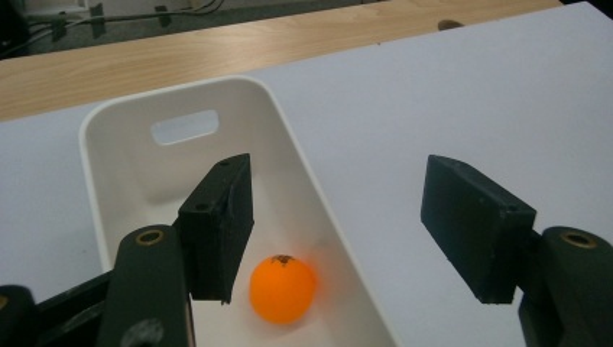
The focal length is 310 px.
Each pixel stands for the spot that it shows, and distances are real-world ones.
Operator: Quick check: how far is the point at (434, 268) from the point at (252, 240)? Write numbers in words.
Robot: Fourteen centimetres.
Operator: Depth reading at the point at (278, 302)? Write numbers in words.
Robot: Twenty centimetres.
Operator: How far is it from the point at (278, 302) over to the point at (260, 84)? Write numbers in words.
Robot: Thirteen centimetres.
